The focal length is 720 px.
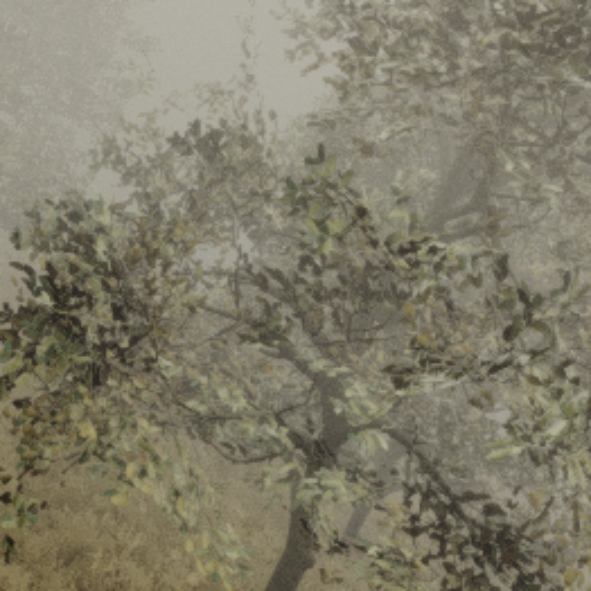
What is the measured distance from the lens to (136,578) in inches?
423

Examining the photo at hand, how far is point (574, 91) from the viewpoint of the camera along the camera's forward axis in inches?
278

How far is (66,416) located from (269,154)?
389 cm

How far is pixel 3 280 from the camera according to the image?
27186 millimetres

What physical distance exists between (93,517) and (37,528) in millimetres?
1276

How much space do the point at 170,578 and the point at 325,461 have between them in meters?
2.78

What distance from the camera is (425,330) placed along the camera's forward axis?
19.3 ft

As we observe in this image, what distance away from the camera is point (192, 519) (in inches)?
308

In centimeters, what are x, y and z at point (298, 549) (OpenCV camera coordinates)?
(-7, 358, 1196)

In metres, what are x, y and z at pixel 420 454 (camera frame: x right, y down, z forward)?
(1.46, 1.82, 10.00)

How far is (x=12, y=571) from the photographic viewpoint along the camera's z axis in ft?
29.8

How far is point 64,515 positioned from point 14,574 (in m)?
2.49

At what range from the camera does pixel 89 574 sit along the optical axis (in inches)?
412

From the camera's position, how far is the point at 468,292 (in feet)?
57.2

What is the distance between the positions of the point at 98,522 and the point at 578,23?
34.7 ft

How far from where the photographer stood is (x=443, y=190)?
11576 millimetres

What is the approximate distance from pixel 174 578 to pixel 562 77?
27.9 feet

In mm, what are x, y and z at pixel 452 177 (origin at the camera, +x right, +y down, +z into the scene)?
(2330, -1915, 11325)
